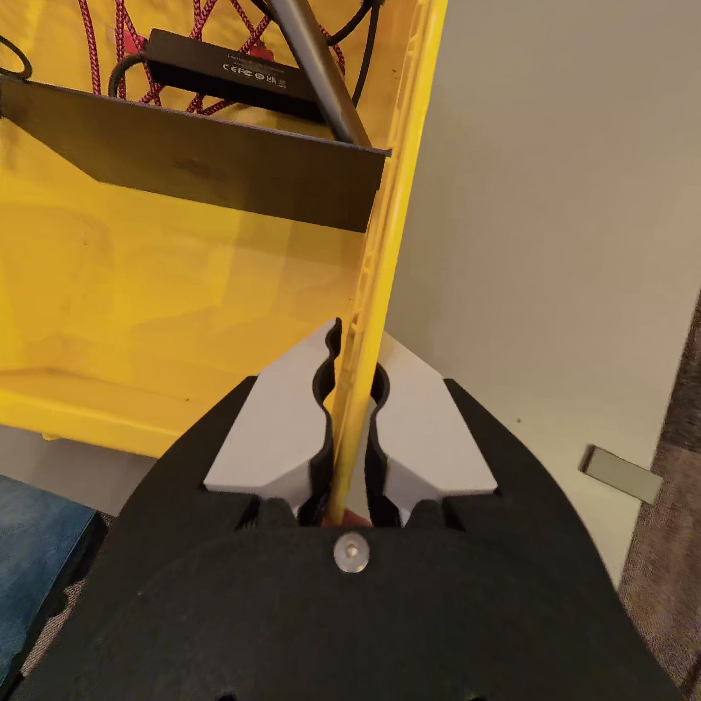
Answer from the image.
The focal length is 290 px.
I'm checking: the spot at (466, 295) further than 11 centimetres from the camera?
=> yes
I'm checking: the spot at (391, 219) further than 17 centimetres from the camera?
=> no
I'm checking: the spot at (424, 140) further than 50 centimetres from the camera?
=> no
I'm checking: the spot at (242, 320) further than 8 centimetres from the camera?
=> yes
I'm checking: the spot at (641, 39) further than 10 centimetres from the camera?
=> yes
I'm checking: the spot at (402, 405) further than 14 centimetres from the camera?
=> no
